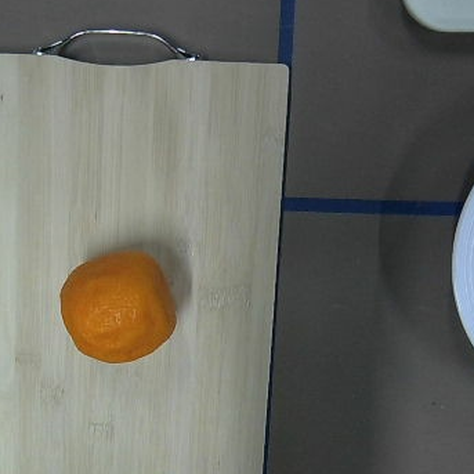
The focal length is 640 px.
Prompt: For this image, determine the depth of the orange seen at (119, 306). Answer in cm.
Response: 40.3

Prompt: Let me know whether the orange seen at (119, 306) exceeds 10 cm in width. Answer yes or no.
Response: No.

